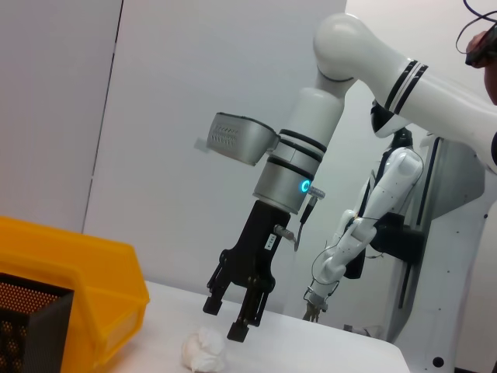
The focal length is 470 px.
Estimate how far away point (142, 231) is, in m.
0.846
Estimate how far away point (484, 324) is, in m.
2.388
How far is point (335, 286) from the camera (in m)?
1.819
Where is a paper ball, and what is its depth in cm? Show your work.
Pixel: (203, 350)
Opposite edges: (182, 349), (224, 349)
Size in the image = 224 - 182 = 42 px
Physical size ≈ 4.7 cm
Distance from the camera = focal length * physical size / size in the image = 470 * 4.7 / 42 = 52.6 cm
